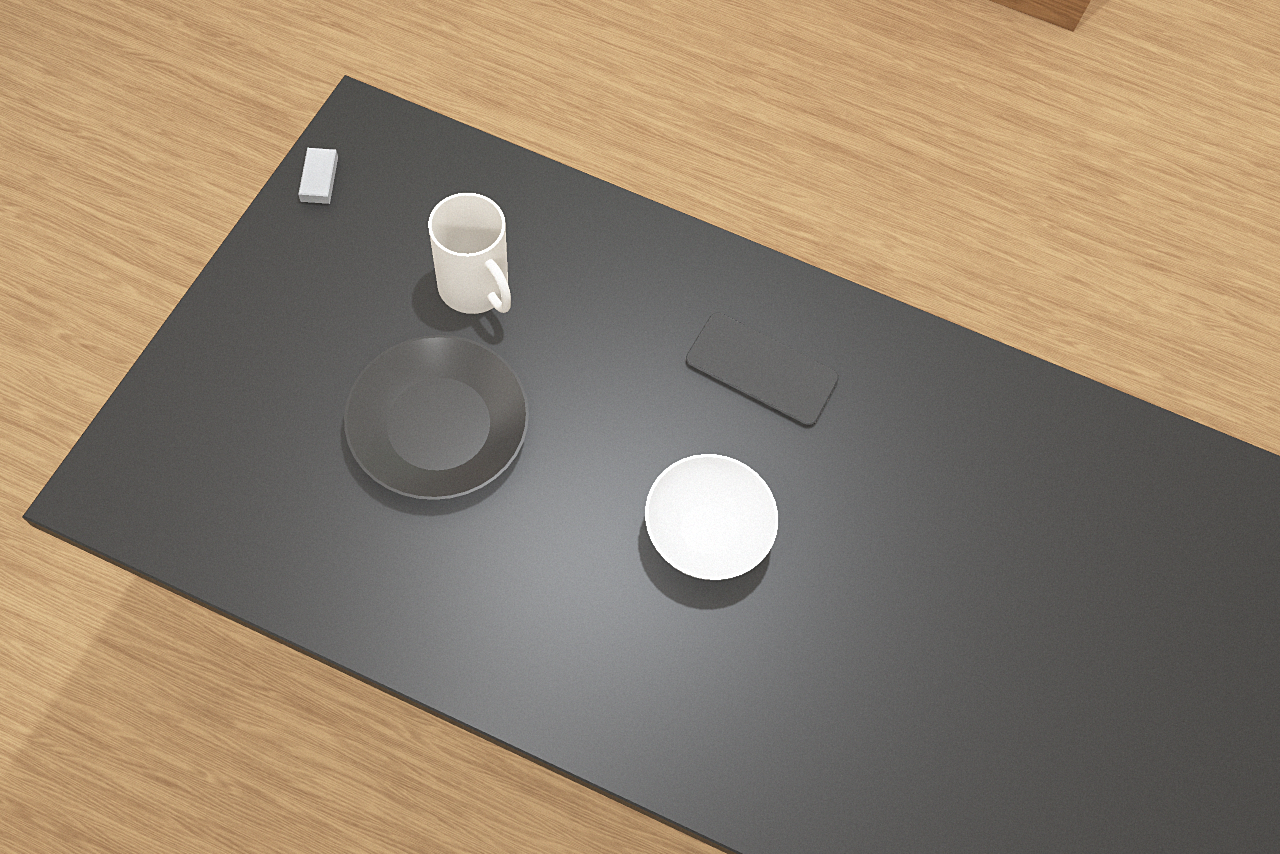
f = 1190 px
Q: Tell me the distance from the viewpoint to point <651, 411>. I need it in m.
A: Maybe 1.28 m.
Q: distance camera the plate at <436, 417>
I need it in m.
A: 1.25 m, roughly.
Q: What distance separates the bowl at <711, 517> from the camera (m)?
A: 1.23 m from the camera.
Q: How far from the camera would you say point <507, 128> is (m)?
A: Maybe 2.32 m.
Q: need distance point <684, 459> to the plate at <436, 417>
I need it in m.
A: It's about 0.27 m.
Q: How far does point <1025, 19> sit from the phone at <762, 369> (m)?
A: It comes to 1.63 m.
